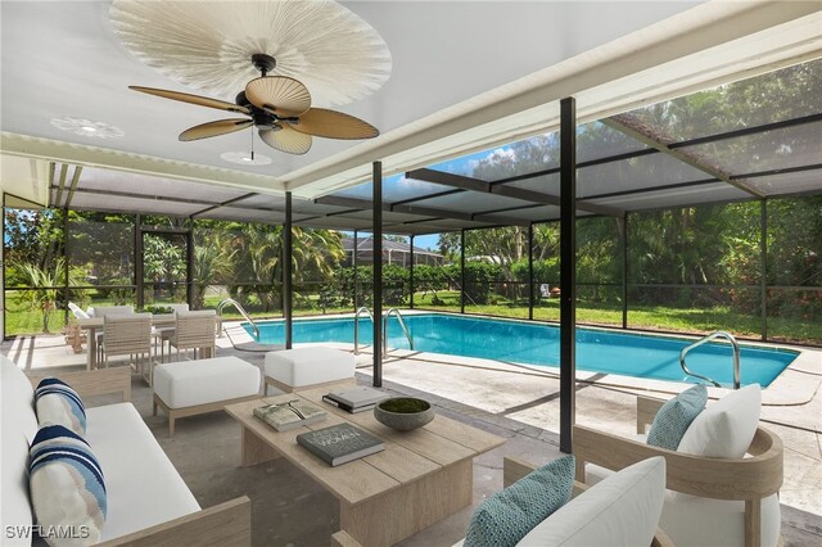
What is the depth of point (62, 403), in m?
1.936
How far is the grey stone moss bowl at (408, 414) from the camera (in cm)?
218.4
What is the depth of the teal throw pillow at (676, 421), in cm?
169.8
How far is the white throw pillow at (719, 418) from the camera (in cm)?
154.4
